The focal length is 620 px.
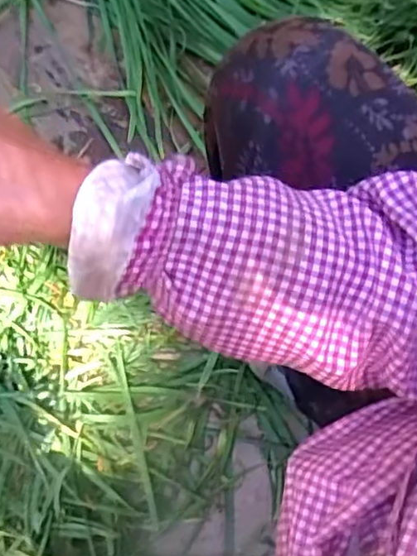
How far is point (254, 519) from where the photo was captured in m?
0.65

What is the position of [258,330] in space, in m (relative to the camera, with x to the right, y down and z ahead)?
(0.026, 0.027, 0.318)

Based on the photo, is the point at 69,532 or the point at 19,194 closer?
the point at 19,194

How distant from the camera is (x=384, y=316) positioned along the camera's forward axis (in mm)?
302

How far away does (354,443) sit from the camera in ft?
1.16

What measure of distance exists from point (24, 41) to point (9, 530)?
0.49 meters

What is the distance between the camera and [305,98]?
1.165 feet

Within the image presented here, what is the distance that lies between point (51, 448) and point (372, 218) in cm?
45.7

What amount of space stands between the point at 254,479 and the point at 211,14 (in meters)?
0.48

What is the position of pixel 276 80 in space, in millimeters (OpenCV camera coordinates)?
(40, -115, 357)

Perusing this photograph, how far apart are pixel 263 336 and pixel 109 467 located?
38.2 cm

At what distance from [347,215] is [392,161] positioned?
65 mm

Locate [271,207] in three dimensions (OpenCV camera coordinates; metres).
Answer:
(0.031, -0.035, 0.303)

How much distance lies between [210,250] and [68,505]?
434 millimetres

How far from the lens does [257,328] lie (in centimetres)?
31.6

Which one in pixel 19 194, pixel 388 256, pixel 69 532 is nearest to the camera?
pixel 19 194

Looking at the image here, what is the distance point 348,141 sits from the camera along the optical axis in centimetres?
35.8

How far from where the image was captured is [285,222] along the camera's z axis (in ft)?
0.99

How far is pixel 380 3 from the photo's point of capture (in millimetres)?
899

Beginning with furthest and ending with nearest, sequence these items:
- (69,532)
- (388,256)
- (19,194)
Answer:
(69,532) → (388,256) → (19,194)

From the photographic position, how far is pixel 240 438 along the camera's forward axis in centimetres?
67.7

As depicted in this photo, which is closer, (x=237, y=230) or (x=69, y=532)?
(x=237, y=230)
